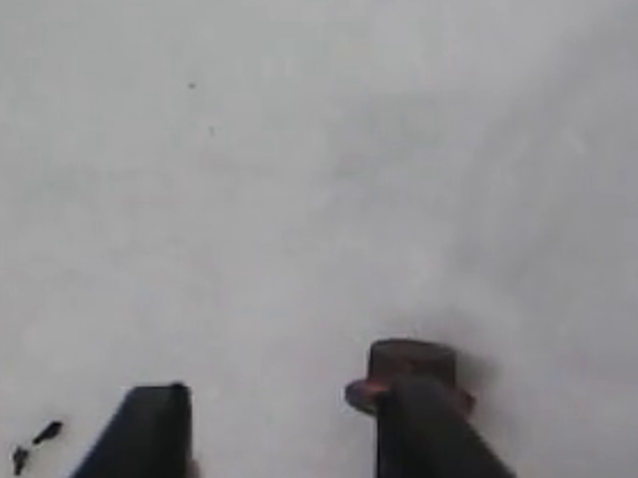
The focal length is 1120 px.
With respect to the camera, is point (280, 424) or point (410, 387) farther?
point (280, 424)

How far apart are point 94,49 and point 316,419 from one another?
79mm

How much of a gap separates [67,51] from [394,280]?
7.5 centimetres

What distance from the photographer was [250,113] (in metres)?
0.203

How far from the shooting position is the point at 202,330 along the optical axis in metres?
0.205

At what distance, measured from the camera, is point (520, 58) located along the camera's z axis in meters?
0.195

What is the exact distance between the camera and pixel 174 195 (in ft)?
0.673

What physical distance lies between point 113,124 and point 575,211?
85 millimetres

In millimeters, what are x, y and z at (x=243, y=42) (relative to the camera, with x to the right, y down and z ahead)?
(-14, -36, 202)

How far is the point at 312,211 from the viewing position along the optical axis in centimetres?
20.1

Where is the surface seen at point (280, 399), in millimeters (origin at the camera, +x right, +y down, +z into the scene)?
(-7, 28, 204)

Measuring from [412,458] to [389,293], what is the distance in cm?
10.1

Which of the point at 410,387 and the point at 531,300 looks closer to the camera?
the point at 410,387

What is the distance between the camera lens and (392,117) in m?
0.199

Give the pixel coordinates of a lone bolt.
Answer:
(408,367)

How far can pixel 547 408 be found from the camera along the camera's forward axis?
0.645 feet

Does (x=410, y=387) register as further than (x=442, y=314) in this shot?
No

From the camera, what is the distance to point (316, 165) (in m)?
0.201
